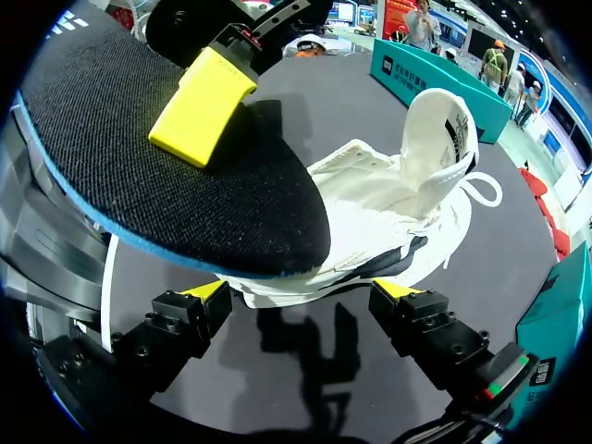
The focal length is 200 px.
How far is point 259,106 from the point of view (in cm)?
38.3

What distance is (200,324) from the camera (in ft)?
0.22

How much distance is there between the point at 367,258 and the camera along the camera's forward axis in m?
0.11

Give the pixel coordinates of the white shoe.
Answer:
[389, 214]

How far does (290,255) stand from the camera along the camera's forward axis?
0.08 meters

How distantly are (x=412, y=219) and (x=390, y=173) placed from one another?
47 millimetres

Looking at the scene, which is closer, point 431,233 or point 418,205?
point 418,205

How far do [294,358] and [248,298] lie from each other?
0.08m

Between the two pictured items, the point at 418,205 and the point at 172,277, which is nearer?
the point at 418,205

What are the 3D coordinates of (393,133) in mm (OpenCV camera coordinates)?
(180, -151, 318)

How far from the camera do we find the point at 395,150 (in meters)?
0.29

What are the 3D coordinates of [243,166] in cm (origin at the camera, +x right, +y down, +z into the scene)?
(-2.1, -1.8, 7.4)

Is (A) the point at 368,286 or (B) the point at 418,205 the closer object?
(B) the point at 418,205

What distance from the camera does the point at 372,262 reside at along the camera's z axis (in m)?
0.12

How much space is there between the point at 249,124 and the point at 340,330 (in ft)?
0.62

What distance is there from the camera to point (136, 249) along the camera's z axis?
217 millimetres

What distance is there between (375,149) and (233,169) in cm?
28.4

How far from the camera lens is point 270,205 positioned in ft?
0.25
